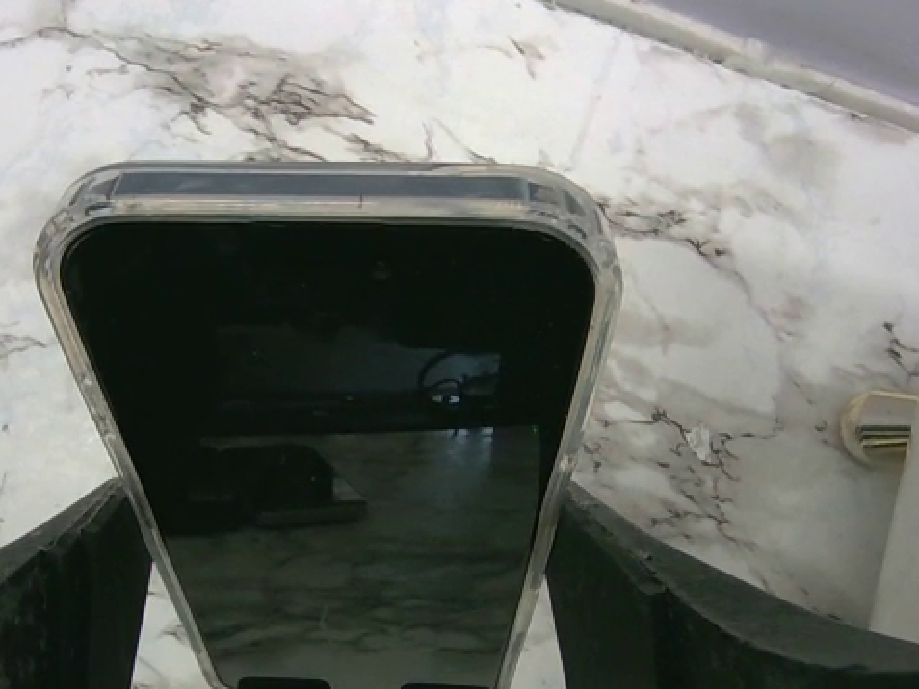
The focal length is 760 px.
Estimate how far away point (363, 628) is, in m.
0.165
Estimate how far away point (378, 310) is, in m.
0.101
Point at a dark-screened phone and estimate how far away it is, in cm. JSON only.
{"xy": [334, 455], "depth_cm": 12.3}
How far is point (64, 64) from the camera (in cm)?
29.3
